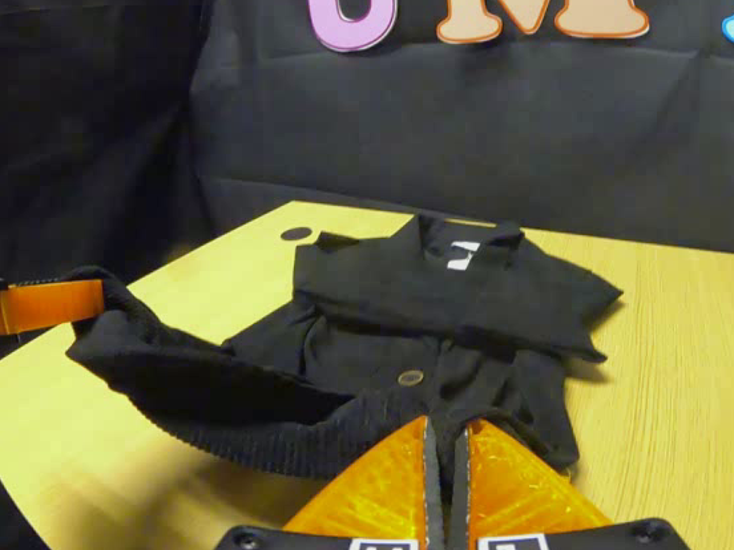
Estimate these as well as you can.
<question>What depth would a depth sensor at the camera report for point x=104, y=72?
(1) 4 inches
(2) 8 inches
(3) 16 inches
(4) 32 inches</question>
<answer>(4)</answer>
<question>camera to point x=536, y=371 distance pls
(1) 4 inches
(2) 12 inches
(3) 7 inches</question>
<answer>(2)</answer>
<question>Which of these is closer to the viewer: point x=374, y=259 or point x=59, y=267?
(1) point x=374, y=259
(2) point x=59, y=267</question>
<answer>(1)</answer>
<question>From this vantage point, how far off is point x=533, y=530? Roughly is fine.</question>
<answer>3 inches</answer>
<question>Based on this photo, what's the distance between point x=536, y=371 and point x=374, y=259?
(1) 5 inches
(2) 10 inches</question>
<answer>(2)</answer>
